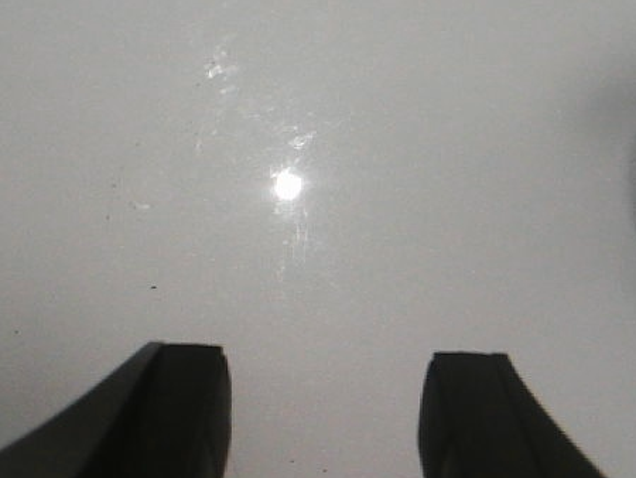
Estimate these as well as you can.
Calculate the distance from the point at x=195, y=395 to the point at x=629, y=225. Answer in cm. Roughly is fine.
Just about 32 cm.

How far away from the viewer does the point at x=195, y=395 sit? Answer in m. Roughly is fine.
Looks like 0.10 m.

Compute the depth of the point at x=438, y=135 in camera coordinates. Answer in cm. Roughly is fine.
Roughly 39 cm from the viewpoint.

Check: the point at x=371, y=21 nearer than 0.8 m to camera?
Yes.

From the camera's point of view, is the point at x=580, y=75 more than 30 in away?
No.

